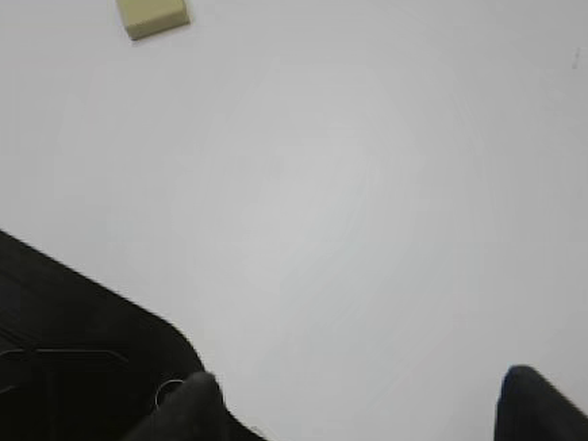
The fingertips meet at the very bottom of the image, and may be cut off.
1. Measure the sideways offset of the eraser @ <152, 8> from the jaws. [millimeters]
Left: 100 mm
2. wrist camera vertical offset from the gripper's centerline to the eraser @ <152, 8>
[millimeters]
Up: 59 mm
